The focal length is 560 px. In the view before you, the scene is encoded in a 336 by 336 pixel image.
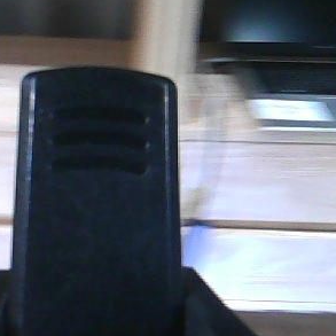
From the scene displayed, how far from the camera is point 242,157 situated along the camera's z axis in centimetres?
66.3

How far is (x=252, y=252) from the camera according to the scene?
0.719 metres

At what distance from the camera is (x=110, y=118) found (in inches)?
4.44

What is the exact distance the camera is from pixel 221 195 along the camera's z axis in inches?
27.03

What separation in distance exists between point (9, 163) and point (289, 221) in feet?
1.151

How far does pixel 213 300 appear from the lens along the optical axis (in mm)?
101

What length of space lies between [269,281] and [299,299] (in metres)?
0.189

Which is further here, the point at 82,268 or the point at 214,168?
the point at 214,168

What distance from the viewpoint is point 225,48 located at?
35.54 inches

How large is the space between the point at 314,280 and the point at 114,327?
0.835 meters

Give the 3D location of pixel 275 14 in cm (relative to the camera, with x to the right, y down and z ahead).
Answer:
(16.4, -23.7, 90.2)

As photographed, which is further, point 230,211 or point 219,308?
point 230,211

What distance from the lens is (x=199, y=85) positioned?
0.823 meters

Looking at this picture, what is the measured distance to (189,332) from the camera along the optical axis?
0.094 metres

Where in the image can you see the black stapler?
(97,202)

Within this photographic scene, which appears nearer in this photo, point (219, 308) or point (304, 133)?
point (219, 308)

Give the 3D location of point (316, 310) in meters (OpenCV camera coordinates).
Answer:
(0.217, 0.210, 0.875)

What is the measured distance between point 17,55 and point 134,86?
78.7cm
